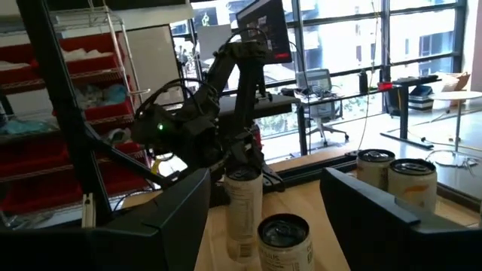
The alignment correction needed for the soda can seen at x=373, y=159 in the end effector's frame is 19 centimetres to the right and 11 centimetres down.
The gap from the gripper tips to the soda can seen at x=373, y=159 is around 33 centimetres.
